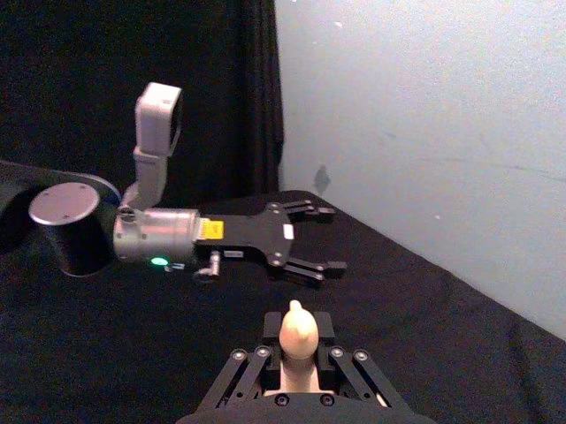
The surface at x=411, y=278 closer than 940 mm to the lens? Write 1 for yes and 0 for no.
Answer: 1
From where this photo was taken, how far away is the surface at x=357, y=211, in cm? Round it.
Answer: 72 cm from the camera.
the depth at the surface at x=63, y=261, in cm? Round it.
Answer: Close to 33 cm.
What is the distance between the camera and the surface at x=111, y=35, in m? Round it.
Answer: About 0.76 m.
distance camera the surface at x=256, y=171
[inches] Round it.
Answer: Somewhere near 38 in.
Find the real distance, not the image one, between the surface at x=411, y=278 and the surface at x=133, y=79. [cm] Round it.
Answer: Around 73 cm.
